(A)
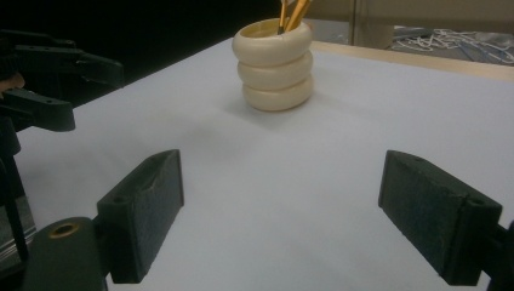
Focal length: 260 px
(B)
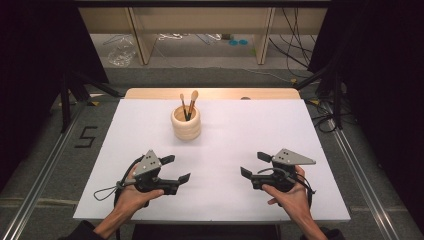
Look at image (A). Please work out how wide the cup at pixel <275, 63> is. 0.092 metres
